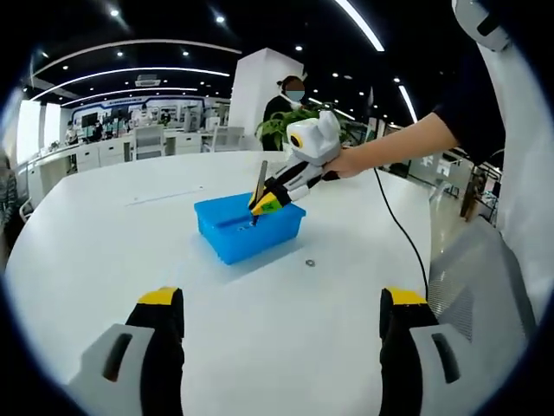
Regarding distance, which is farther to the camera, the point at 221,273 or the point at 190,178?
the point at 190,178

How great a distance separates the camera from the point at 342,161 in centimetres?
29.4

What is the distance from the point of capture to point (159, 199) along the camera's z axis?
0.393 metres

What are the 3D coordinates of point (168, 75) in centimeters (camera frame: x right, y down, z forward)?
(-337.0, -397.0, 360.1)

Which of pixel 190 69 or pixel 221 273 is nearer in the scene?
pixel 221 273

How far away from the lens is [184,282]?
0.201 m

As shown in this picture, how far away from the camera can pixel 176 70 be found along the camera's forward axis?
3.371 m

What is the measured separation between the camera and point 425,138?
214mm

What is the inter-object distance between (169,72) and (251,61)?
9.344ft

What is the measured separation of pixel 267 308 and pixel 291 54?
13.815 ft

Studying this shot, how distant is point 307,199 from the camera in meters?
0.537

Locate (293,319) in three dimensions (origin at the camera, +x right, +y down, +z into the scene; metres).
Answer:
(0.015, 0.128, 0.183)

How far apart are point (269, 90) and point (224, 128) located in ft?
4.459

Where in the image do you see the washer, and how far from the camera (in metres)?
[311, 263], 0.281 metres

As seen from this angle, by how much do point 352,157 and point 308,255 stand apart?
184 mm

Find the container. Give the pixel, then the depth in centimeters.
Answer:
(247,235), 25.1 centimeters

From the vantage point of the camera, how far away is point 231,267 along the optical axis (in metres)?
0.247

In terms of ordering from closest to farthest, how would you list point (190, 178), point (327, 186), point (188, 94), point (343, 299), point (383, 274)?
point (343, 299) < point (383, 274) < point (190, 178) < point (327, 186) < point (188, 94)

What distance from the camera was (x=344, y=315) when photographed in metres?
0.191
